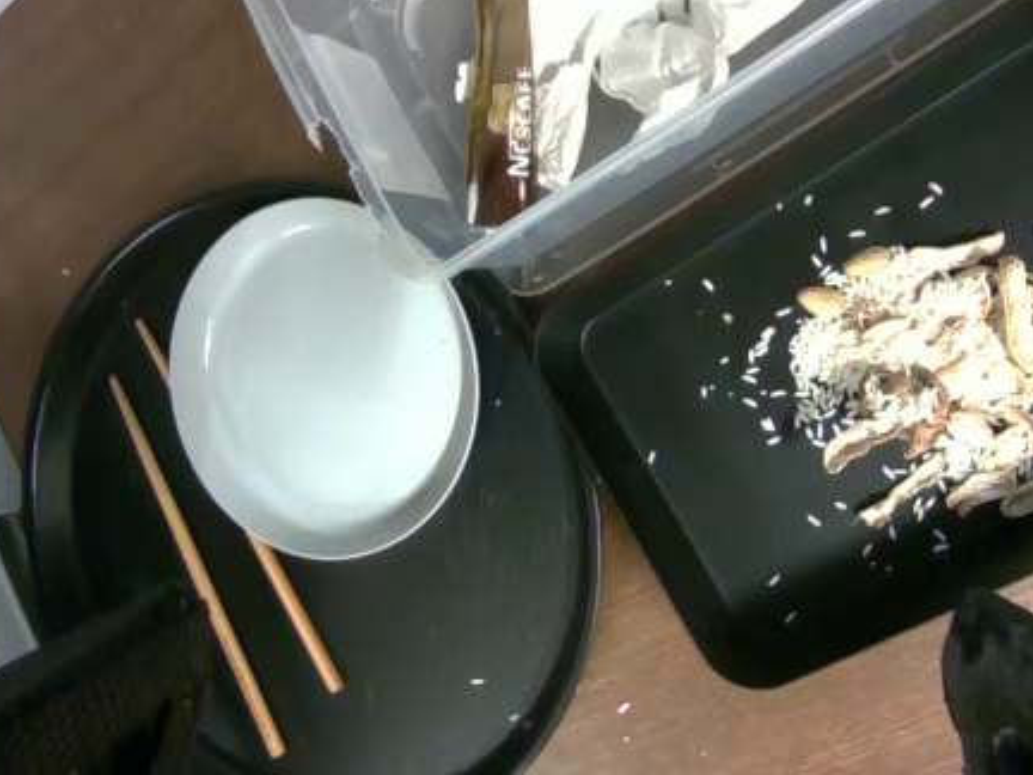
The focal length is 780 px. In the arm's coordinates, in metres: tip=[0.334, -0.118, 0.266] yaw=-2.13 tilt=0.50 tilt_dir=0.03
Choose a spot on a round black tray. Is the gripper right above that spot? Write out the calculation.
Round black tray: pixel (453, 618)
Spot straight below the gripper: (745, 409)
Gap right in the image ≈ -0.146 m
Gap up in the image ≈ -0.114 m
Image right, in the arm's axes = (cos(yaw), sin(yaw)) = (cos(-2.13), sin(-2.13)) = (-0.531, -0.848)
Image up, in the arm's axes = (-sin(yaw), cos(yaw)) = (0.848, -0.531)
Move = gap right × image right + gap up × image up = -0.146 × (-0.531, -0.848) + (-0.114) × (0.848, -0.531) = (-0.019, 0.184) m
Goal = tip + move = (0.334, -0.118) + (-0.019, 0.184) = (0.315, 0.066) m
Distance to move = √((-0.019)² + 0.184²) = 0.185 m
Lined up (within 0.02 m)? 0.185 ≥ 0.02, so no
